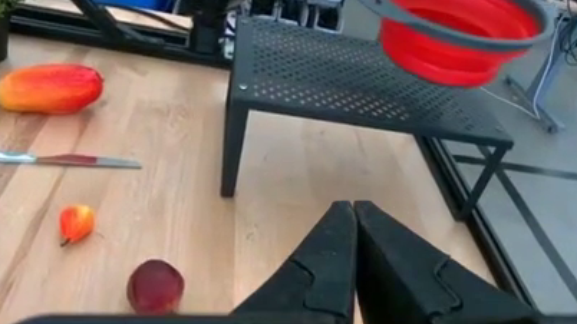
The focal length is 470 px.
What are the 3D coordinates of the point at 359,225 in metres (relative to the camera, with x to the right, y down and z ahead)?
(0.014, 0.012, 0.089)

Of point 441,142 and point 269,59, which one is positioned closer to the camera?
point 269,59

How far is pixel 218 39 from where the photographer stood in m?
0.755

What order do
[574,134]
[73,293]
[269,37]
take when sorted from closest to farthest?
[73,293] → [269,37] → [574,134]

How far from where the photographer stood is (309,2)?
2249 millimetres

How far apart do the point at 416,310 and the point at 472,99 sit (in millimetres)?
571

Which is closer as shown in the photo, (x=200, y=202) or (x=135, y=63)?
(x=200, y=202)

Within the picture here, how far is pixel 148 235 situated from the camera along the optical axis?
0.474 m

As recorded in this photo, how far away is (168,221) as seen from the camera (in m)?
0.494

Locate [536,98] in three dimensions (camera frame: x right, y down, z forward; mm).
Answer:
(1634, -421, 2970)

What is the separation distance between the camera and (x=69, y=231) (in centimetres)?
43.7

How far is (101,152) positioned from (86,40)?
0.268m

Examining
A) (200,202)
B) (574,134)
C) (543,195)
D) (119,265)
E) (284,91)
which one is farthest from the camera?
(574,134)

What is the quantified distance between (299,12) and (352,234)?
2353 millimetres

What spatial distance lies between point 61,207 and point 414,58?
0.391 metres

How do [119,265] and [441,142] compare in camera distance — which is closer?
[119,265]

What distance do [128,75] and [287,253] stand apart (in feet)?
1.256

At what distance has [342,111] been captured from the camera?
0.482 meters

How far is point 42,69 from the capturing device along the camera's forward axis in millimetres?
564

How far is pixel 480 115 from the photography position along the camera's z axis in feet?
1.792

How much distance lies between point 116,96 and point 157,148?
0.121m

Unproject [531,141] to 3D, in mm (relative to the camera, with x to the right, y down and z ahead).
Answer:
(1433, -123, 2666)

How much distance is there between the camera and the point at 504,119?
280.2cm
